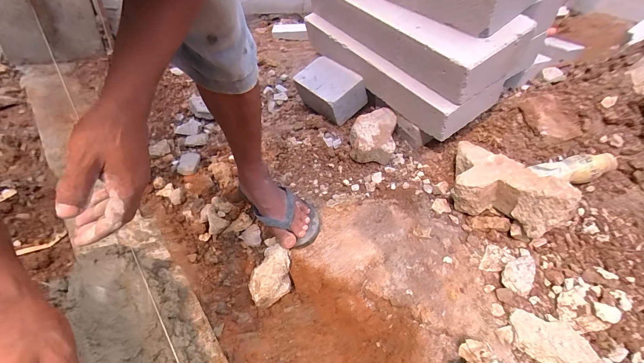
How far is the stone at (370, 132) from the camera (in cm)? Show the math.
Edges: (383, 107), (383, 164)
Physical size ≈ 15.8 cm
Apparent size = 164 - 107 = 57 px
Focal length ≈ 300 px
Depth = focal length · physical size / apparent size = 300 · 15.8 / 57 = 83.2 cm
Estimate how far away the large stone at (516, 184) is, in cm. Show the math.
Edges: (455, 167), (577, 214)
Physical size ≈ 28.0 cm
Apparent size = √((577 - 455)² + (214 - 167)²) = 131 px
Depth = focal length · physical size / apparent size = 300 · 28.0 / 131 = 64.1 cm
